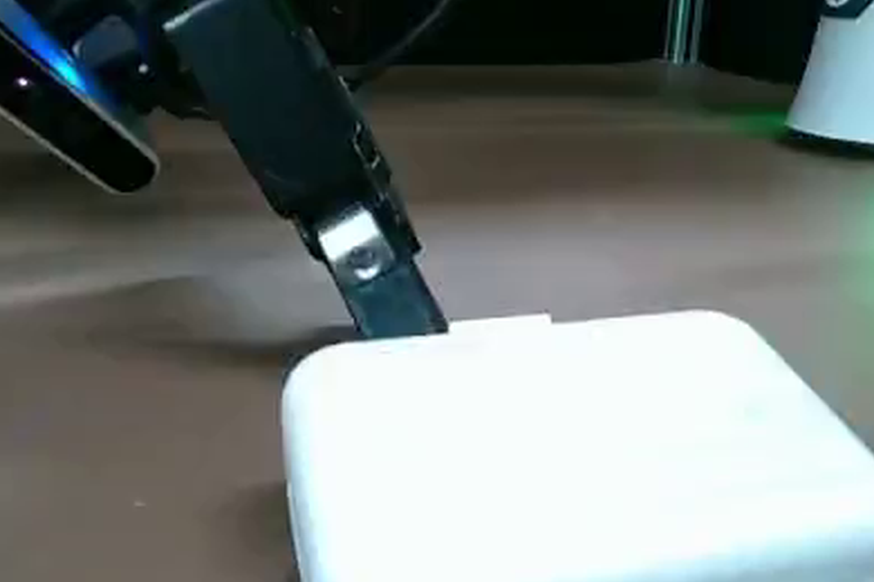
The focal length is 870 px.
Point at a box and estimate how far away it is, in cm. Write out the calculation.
Position in the image: (532, 500)
Edge pixels: (295, 554), (872, 457)
Apparent span = sqrt((872 - 295)**2 + (554 - 457)**2) = 585 px
Actual span ~ 10.6 cm
Depth = focal length * actual span / apparent span = 870 * 10.6 / 585 = 15.8 cm
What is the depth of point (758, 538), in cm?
14.8
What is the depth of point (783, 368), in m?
0.184
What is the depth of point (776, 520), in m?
0.149
